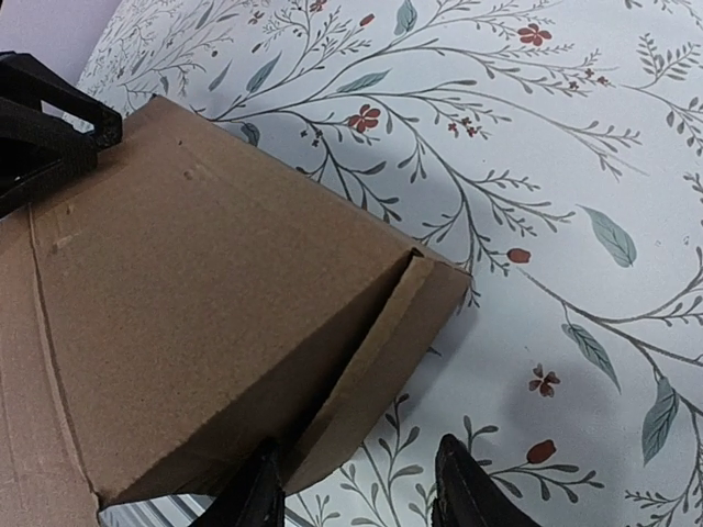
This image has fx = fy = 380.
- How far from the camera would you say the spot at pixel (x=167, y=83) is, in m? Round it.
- About 0.27 meters from the camera.
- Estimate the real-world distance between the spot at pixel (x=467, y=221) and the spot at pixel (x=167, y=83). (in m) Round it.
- Best guess: 0.28 meters.
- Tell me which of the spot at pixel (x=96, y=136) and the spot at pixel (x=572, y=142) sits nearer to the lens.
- The closer one is the spot at pixel (x=572, y=142).
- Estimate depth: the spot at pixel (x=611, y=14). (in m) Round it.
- 0.11 meters or so.
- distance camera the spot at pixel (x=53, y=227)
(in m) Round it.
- 0.11 meters, roughly.
